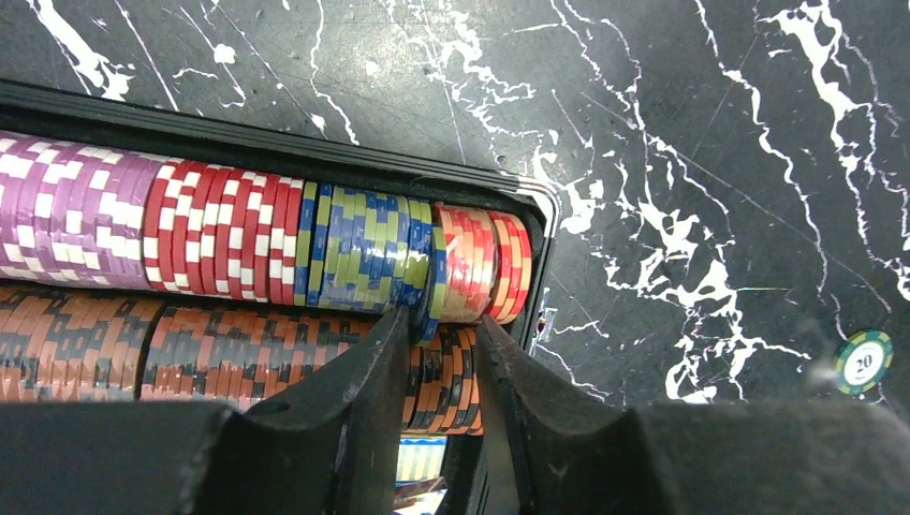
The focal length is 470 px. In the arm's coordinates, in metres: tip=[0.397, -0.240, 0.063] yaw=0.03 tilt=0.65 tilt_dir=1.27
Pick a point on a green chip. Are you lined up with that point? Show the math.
Green chip: at (864, 353)
Where the gripper would land if lowered straight down: (439, 317)
Gap right in the picture: about 0.254 m
Gap up in the picture: about -0.060 m
Picture right, in the arm's axes = (cos(yaw), sin(yaw)) = (cos(0.03), sin(0.03)) = (1.000, 0.030)
Picture up, in the arm's axes = (-sin(yaw), cos(yaw)) = (-0.030, 1.000)
Move = gap right * picture right + gap up * picture up = 0.254 * (1.000, 0.030) + (-0.060) * (-0.030, 1.000) = (0.256, -0.052) m
New position = tip + move = (0.397, -0.240) + (0.256, -0.052) = (0.653, -0.292) m
Distance to move = sqrt(0.256^2 + (-0.052)^2) = 0.261 m
Lined up (within 0.02 m)? 0.261 >= 0.02, so no
